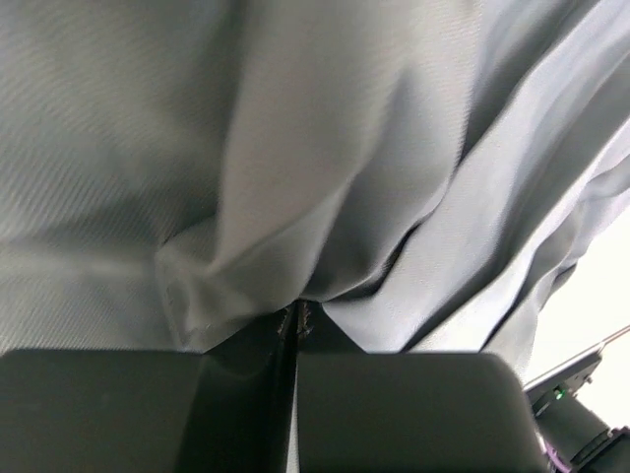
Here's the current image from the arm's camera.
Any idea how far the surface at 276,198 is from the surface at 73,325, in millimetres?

~70 mm

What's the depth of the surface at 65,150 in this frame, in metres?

It's 0.088 m away.

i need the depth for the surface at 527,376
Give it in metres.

The surface at 527,376 sits about 0.405 m away.

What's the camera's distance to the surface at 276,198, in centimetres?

I'd say 11.0 cm.

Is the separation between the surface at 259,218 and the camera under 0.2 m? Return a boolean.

True

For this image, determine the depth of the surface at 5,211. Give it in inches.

Maybe 3.4 in.

